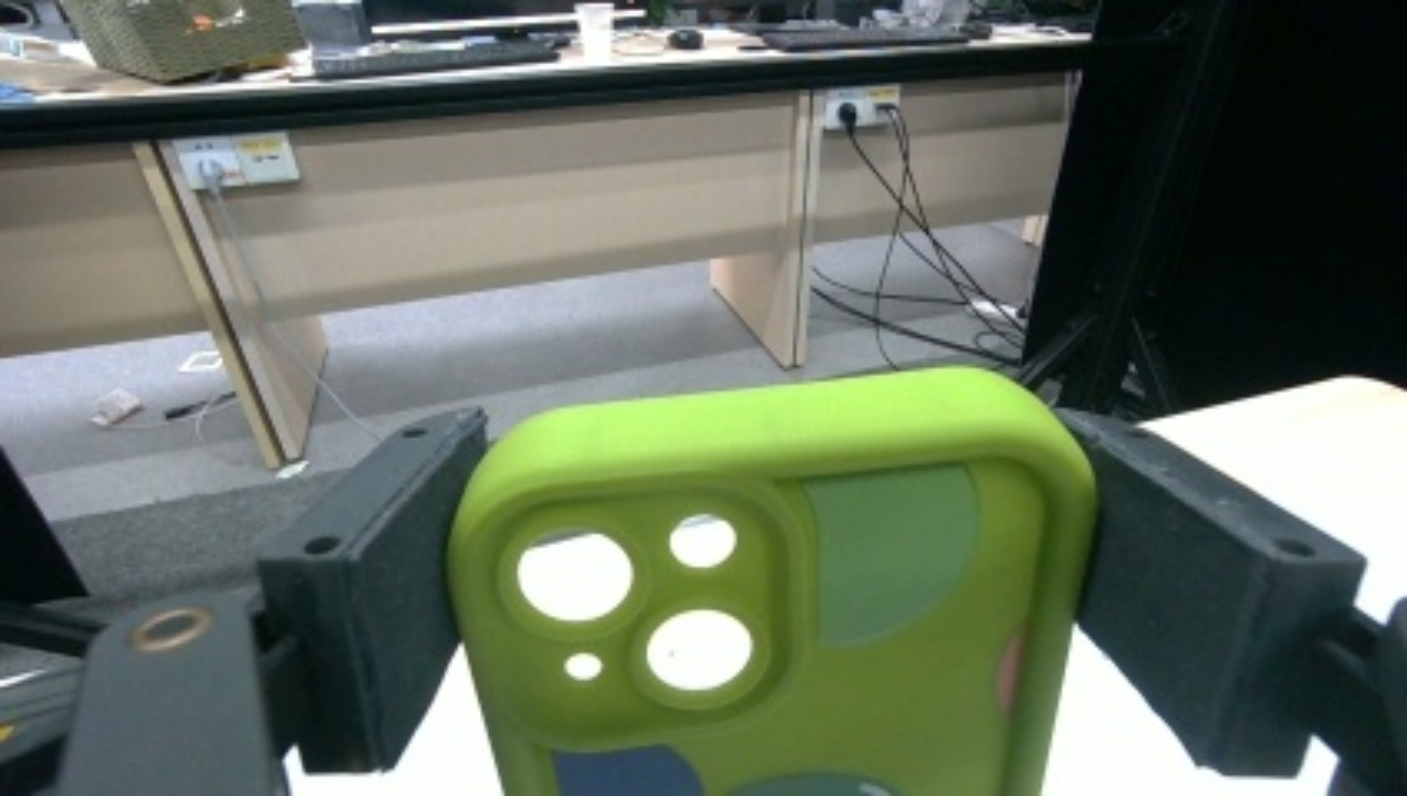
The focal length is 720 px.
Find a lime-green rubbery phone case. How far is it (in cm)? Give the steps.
Location: (768, 568)
Edge pixels: (449, 582), (1080, 582)
Size in the image = 1080 − 449 = 631 px
Physical size ≈ 7.5 cm
Depth = focal length × physical size / size in the image = 720 × 7.5 / 631 = 8.6 cm
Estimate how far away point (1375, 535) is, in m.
0.385
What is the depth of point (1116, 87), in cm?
117.5
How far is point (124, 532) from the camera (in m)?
1.418
